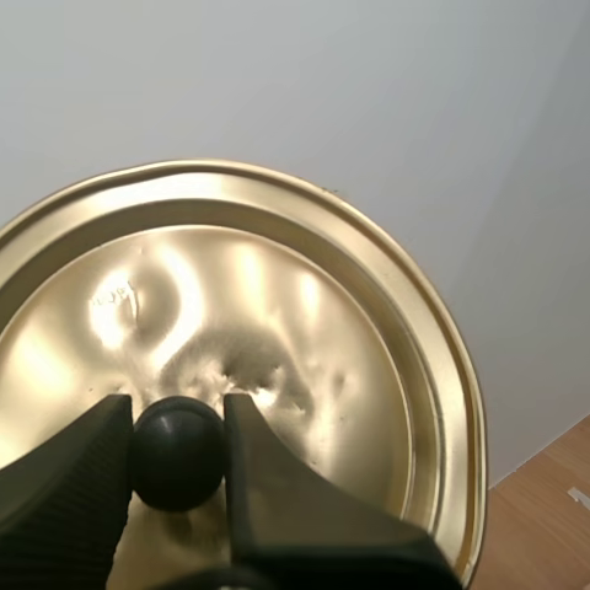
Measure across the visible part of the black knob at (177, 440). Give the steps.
Real size: about 2.8 cm
Edges: (177, 396), (177, 510)
Size in pixels = 510 - 396 = 114 px
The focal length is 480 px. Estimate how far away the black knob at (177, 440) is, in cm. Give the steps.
Depth = focal length * real size / size in pixels = 480 * 2.8 / 114 = 11.8 cm
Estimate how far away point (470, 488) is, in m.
0.13
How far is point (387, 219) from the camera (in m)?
0.44
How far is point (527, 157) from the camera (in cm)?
46.4
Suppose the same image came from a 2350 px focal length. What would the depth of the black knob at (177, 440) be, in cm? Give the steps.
Depth = focal length * real size / size in pixels = 2350 * 2.8 / 114 = 57.7 cm
